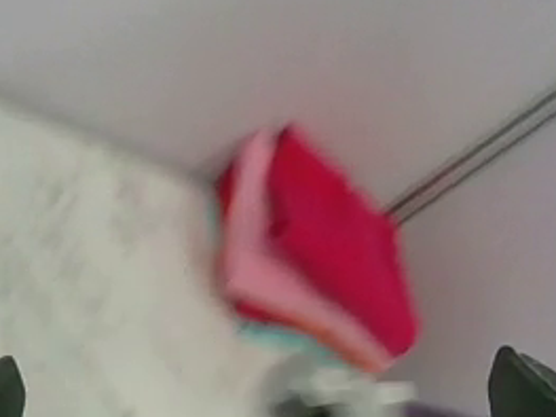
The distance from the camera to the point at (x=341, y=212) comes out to 0.955 m.
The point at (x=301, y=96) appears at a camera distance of 0.925 m.
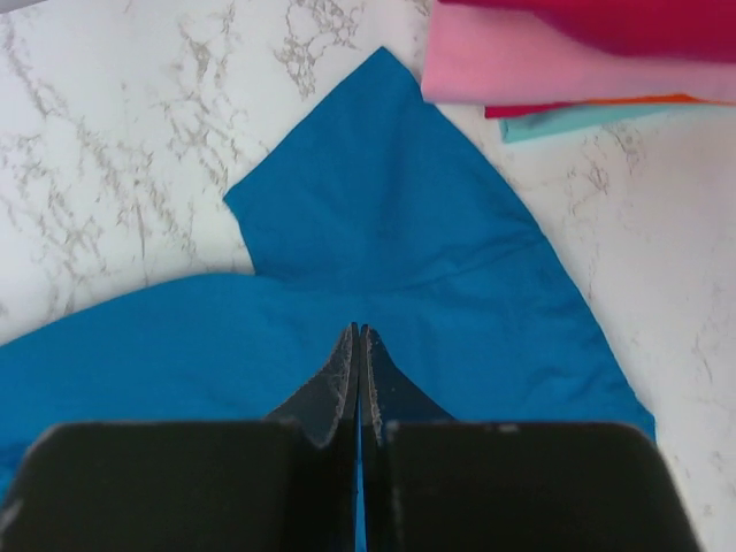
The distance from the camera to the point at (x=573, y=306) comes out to 0.294 m.
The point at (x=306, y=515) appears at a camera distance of 0.045 m.
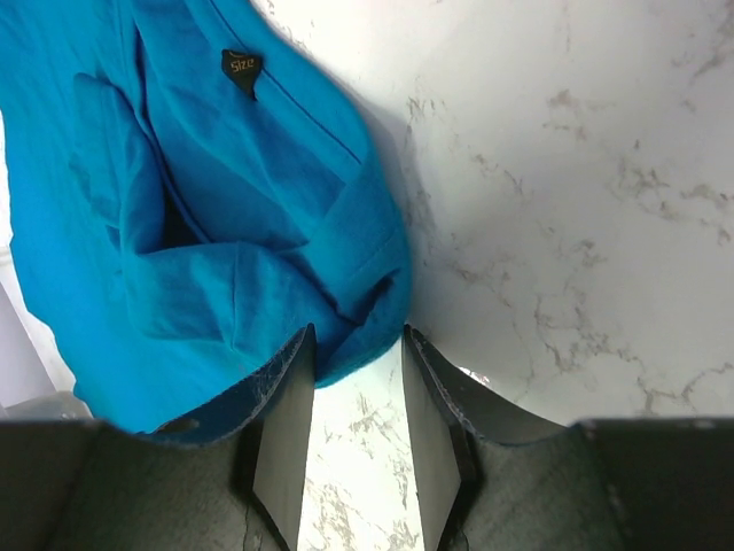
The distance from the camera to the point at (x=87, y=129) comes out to 0.248 m.
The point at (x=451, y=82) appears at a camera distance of 0.113 m.
